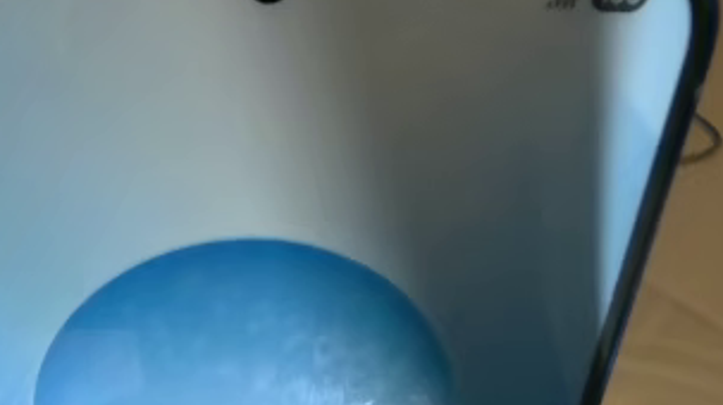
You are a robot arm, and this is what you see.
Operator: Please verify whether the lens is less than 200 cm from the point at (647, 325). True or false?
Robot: True.
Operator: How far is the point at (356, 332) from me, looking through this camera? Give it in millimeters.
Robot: 76 mm.
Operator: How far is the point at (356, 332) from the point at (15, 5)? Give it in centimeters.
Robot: 4.3 cm.
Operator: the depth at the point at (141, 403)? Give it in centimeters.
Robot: 7.5 cm.
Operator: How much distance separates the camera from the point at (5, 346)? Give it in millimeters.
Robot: 70 mm.
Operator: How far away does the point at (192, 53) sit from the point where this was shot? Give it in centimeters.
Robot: 6.4 cm.
